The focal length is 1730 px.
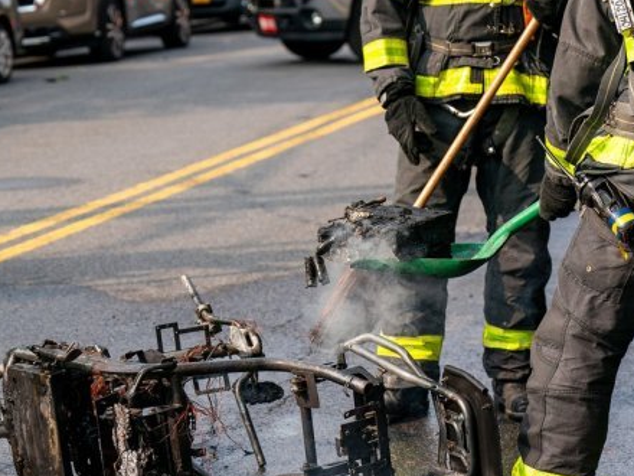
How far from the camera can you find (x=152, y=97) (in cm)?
1622

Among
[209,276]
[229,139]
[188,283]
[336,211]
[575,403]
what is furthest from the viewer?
[229,139]

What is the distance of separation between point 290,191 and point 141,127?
3.43m

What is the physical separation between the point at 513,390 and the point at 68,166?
655 centimetres

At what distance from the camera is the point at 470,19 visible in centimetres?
593

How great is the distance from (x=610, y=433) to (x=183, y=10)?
56.6 feet

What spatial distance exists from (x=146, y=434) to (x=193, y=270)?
4040mm

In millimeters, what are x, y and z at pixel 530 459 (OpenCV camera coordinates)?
(571, 590, 4625)

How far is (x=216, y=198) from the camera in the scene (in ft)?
35.1

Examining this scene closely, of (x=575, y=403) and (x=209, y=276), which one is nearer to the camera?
(x=575, y=403)

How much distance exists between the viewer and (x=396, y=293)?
19.5 feet

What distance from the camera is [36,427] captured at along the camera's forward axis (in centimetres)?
491

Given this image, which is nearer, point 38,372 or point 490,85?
point 38,372

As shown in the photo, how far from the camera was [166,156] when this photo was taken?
40.7ft

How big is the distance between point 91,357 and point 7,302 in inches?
124

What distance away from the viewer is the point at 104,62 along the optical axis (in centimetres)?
2064

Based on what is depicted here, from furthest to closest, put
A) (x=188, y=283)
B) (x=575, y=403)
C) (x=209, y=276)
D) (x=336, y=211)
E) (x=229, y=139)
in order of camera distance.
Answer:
(x=229, y=139) > (x=336, y=211) > (x=209, y=276) > (x=188, y=283) > (x=575, y=403)

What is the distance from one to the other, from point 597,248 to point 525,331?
155 centimetres

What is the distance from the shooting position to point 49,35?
20052 mm

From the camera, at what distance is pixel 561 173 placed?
15.4ft

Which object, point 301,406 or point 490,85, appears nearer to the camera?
point 301,406

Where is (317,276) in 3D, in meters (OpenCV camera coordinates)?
(0.00, 0.12, 5.32)

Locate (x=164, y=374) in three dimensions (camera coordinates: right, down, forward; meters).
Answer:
(-0.41, 0.36, 4.60)
